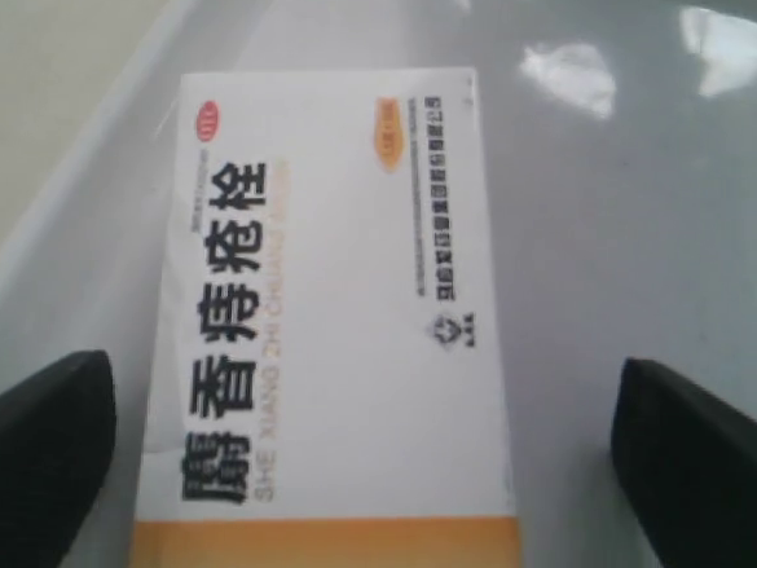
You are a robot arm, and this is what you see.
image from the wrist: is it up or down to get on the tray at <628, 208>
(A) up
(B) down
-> A
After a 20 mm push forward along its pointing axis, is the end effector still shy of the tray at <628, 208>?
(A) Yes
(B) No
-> A
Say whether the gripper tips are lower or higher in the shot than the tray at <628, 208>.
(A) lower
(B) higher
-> A
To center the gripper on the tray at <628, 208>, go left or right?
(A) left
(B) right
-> B
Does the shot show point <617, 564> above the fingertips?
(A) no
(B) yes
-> A
